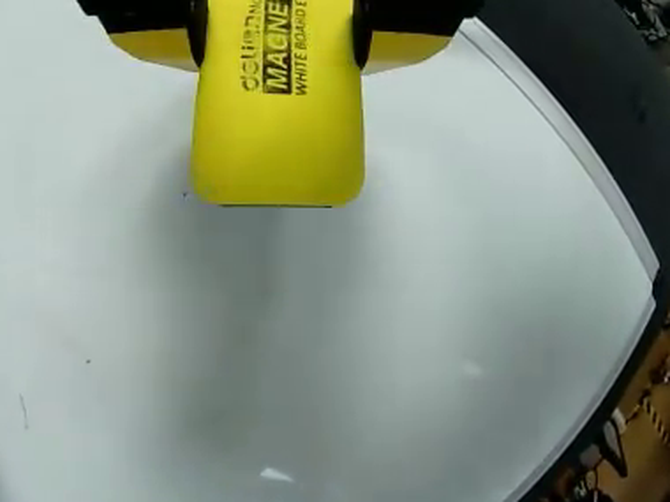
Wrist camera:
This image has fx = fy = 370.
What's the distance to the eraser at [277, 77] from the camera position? 8.7 centimetres
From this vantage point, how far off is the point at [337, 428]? 18.1 centimetres
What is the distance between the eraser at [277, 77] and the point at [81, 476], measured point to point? 24.8 centimetres
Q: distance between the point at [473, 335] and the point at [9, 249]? 25.5 centimetres
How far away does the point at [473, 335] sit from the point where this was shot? 18.7 centimetres
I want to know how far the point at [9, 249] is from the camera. 14.3 centimetres
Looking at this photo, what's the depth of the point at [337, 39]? 8.8 centimetres
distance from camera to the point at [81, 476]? 16.2 centimetres
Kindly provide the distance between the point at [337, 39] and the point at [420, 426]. 19.0 centimetres
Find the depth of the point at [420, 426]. 18.9 centimetres
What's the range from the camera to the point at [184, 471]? 17.1 centimetres
